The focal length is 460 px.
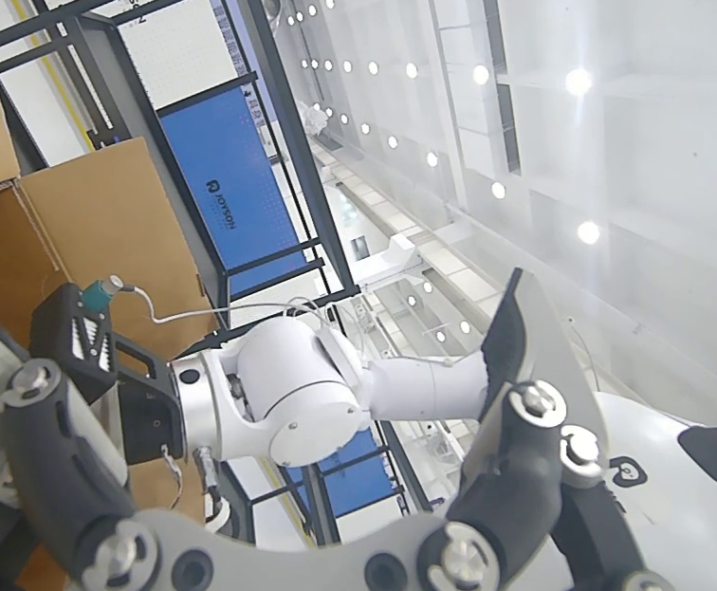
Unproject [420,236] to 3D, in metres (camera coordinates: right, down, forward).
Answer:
(0.994, -0.955, 7.512)

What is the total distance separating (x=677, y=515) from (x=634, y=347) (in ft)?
19.214

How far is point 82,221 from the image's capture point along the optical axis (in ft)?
1.257

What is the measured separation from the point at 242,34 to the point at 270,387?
2.824 m

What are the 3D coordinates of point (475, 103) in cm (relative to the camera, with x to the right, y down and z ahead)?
(156.0, -253.9, 606.0)

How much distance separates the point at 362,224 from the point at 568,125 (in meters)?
3.624

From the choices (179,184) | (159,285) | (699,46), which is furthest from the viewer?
(699,46)

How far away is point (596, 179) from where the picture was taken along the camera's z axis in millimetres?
5210

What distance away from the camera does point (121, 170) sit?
398 mm

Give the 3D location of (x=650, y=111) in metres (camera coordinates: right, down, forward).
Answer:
(2.727, -1.718, 4.404)

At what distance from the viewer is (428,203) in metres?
7.567

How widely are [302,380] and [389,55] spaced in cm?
758.5

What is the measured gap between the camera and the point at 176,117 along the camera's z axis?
2.590 metres

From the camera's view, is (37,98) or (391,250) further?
(391,250)

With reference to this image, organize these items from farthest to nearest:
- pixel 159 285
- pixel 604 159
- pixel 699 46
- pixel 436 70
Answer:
1. pixel 436 70
2. pixel 604 159
3. pixel 699 46
4. pixel 159 285

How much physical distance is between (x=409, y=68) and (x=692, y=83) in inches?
145.93

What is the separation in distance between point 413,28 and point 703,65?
369.4 centimetres

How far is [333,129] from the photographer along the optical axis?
26.709ft

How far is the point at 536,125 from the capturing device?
18.022 ft

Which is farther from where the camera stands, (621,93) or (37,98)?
(621,93)

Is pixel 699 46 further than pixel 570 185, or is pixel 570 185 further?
pixel 570 185

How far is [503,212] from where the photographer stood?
6617 millimetres

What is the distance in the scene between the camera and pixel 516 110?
5631 millimetres
